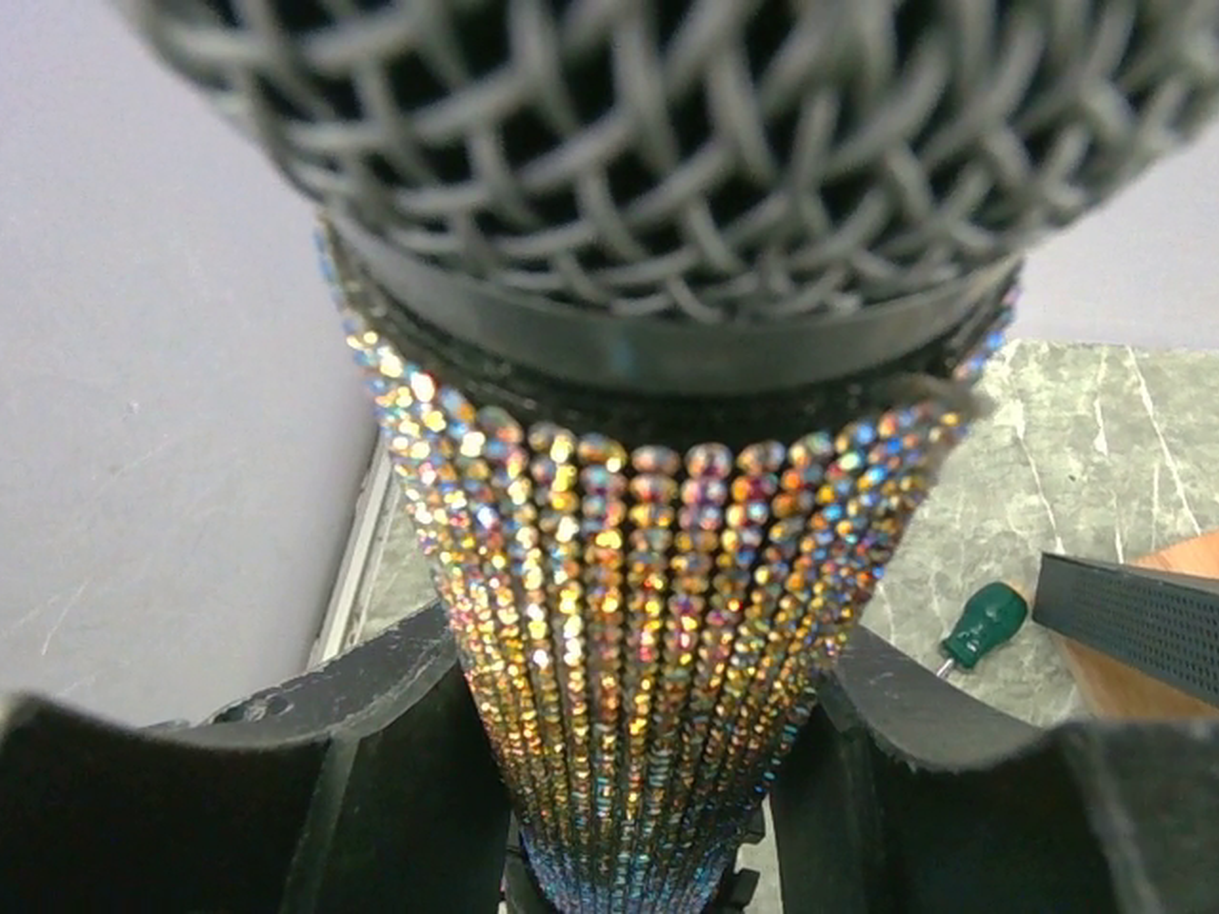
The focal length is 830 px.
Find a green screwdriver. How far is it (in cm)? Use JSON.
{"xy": [989, 623], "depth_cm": 50.6}
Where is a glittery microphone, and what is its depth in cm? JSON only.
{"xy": [692, 208], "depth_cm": 4.2}
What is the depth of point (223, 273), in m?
0.453
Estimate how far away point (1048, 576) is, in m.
0.496
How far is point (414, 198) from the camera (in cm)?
4.3
